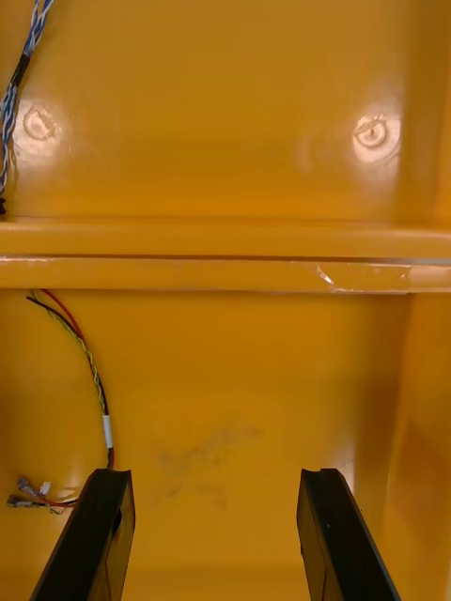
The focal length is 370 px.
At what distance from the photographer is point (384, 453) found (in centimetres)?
27.5

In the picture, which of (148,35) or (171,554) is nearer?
(148,35)

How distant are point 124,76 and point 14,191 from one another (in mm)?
98

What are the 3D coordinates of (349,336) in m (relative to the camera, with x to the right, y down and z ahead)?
(0.092, 0.025, 0.258)

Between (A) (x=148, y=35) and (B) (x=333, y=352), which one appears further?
(B) (x=333, y=352)

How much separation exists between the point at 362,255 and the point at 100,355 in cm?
17.7

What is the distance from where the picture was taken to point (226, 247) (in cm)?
18.0

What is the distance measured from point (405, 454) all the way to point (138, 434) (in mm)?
190

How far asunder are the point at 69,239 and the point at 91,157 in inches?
3.16

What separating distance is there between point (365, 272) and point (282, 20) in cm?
16.2

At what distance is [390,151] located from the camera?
9.34 inches

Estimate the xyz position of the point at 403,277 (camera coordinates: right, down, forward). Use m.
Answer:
(0.094, -0.011, 0.186)

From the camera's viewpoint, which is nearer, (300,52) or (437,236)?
(437,236)

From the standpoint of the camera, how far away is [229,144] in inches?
9.12

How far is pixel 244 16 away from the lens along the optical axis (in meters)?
0.219

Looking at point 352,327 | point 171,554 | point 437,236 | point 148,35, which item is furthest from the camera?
point 171,554

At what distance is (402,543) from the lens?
26.4cm

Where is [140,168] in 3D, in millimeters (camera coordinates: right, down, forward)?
(-48, -83, 232)

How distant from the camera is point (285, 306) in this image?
252 mm

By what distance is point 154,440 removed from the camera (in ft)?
0.872

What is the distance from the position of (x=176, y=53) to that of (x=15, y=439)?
27.8cm

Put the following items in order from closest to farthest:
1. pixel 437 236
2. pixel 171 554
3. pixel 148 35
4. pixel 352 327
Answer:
pixel 437 236, pixel 148 35, pixel 352 327, pixel 171 554

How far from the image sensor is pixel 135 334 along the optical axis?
0.252 meters
